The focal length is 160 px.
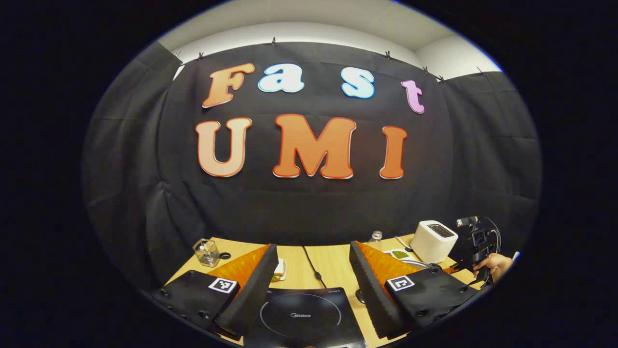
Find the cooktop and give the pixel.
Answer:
[300, 316]

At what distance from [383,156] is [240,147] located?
2.012 ft

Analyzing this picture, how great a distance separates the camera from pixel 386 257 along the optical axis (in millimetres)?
97

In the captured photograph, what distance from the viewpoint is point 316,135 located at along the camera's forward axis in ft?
1.942

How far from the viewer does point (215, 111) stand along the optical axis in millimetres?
552

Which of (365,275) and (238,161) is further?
(238,161)

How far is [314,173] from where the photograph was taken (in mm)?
619

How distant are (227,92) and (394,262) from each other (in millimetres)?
801

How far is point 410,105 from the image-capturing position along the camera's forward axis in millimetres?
588

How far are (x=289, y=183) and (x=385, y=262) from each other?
552mm

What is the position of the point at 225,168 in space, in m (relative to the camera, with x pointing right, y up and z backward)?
(-0.359, 0.029, -0.601)

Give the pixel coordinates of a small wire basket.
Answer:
(208, 253)

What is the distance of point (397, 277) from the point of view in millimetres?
68

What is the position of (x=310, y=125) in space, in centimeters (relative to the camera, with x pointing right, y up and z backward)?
(0.6, 21.9, -58.4)

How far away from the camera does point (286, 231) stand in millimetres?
667

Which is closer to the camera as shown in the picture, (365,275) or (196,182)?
(365,275)

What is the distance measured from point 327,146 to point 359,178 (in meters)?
0.209

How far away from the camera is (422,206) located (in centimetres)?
66.1
